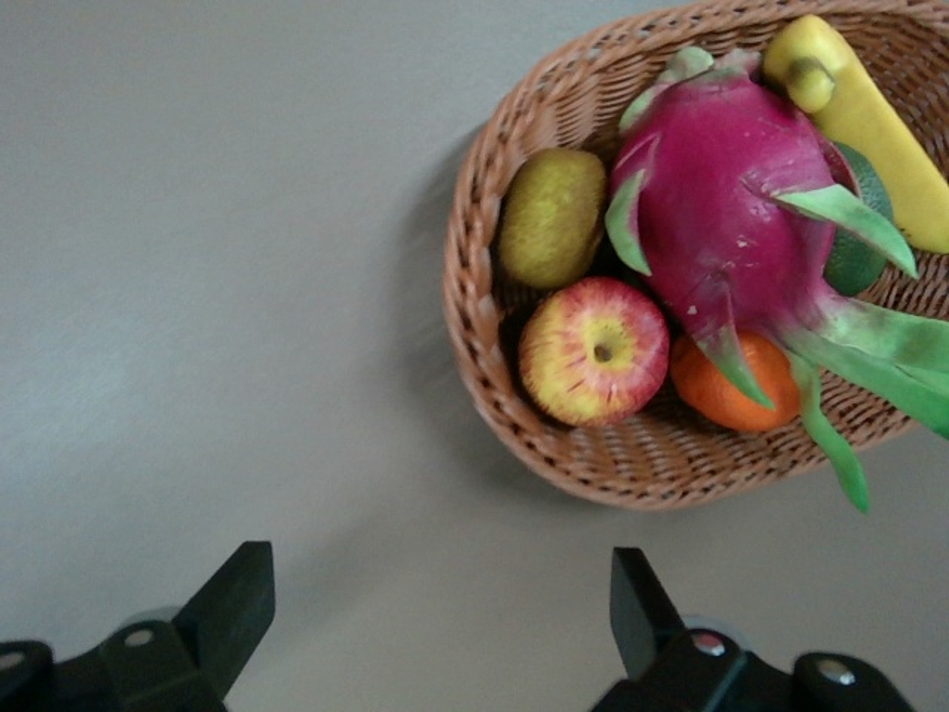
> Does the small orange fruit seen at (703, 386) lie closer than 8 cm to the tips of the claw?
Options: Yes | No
No
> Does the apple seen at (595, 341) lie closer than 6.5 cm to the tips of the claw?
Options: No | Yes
No
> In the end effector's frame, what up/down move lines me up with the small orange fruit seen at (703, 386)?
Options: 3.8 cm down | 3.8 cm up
3.8 cm up
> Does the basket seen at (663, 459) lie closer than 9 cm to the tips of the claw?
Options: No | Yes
No
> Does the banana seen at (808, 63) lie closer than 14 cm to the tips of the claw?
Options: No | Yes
No
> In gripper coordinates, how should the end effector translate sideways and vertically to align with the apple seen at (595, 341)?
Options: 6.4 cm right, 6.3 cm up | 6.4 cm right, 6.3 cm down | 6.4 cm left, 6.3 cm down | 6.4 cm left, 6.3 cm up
6.4 cm right, 6.3 cm up
